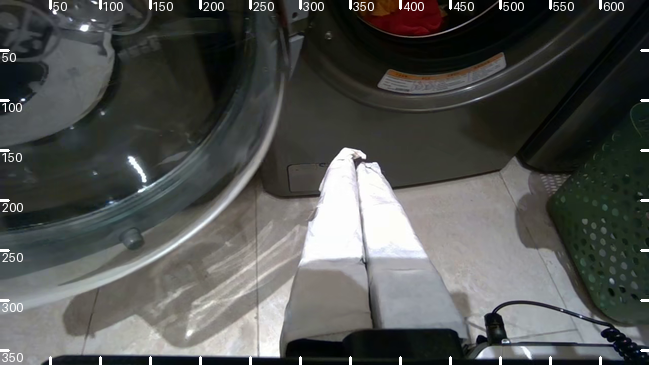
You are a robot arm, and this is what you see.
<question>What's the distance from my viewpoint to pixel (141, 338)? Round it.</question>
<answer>roughly 64 cm</answer>
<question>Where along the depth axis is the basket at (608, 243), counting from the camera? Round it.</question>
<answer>roughly 65 cm</answer>
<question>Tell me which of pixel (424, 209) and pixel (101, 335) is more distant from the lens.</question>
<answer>pixel (424, 209)</answer>
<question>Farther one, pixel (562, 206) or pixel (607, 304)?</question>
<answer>pixel (562, 206)</answer>
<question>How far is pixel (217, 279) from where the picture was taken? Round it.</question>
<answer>roughly 71 cm</answer>
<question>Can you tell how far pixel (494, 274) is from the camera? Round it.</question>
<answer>roughly 75 cm</answer>
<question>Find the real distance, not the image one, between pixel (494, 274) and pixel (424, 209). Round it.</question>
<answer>roughly 21 cm</answer>
